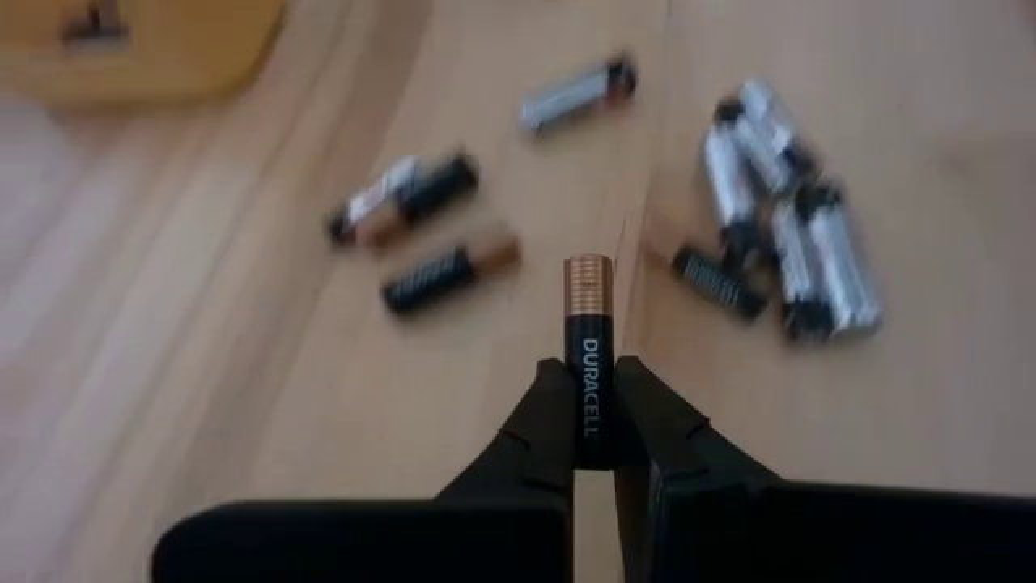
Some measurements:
1. Give the depth of the black-and-copper Duracell battery @ (588,268) relative to the camera. In metres, please. Just the number.
0.10
2. Estimate the physical length of the black-and-copper Duracell battery @ (588,268) from the picture. In metres, please. Just the number.
0.04
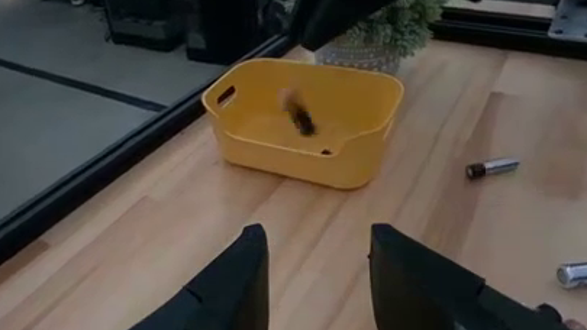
3. Give the depth of the plant @ (396,28) relative to the camera. In metres, please. Just the number.
0.44
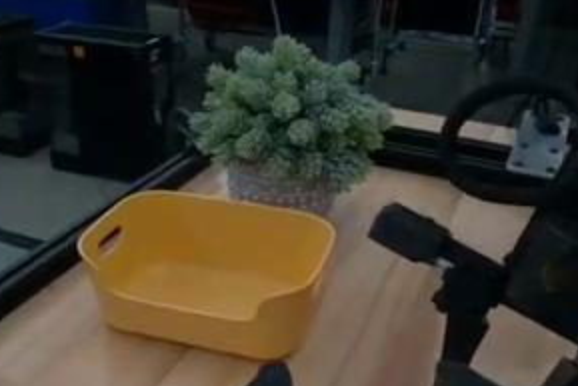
4. Give the depth of the plant @ (287,121) relative to the camera. In metres, please. Just the number.
0.48
